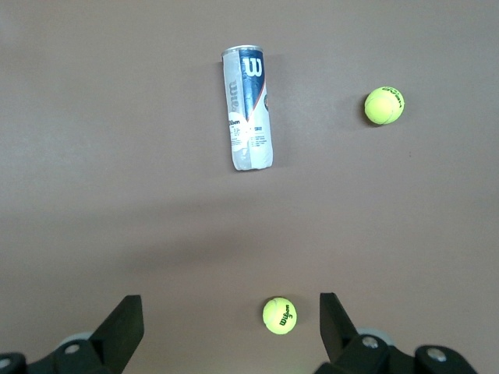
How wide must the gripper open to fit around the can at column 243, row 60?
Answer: 6.9 centimeters
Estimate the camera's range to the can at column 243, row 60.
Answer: 50.0 centimeters
